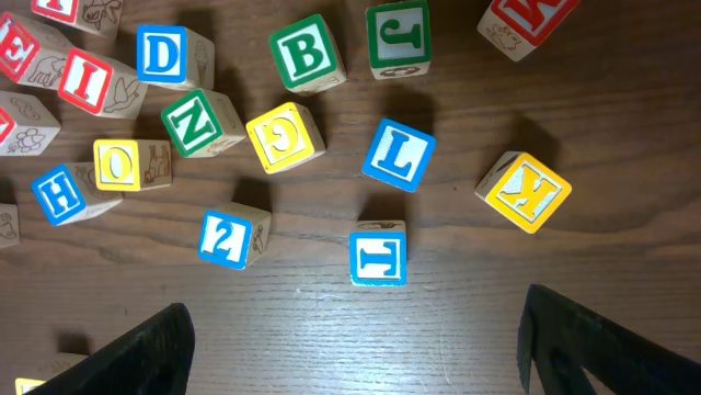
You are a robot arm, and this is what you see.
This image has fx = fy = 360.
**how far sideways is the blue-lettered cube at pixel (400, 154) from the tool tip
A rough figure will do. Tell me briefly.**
About 1 inch to the right, I think.

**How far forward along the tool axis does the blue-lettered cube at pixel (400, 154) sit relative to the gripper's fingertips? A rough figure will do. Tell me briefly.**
Something like 4 inches.

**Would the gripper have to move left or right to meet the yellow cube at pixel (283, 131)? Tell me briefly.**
From what I can see, left.

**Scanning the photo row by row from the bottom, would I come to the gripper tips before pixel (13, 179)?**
Yes.

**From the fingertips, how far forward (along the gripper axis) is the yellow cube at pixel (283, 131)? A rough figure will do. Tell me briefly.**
Something like 4 inches.

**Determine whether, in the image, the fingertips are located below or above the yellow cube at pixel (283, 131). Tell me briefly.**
The fingertips appear below the yellow cube at pixel (283, 131) in the image.

